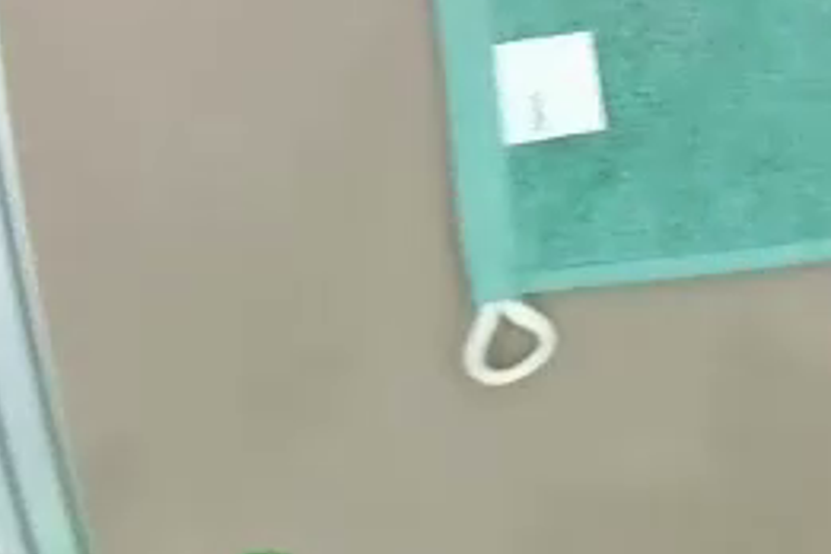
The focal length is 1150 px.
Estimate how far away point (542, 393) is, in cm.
38.7
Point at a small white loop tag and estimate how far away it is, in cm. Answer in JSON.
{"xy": [507, 313], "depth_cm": 37.9}
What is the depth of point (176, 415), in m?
0.386
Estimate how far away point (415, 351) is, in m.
0.383
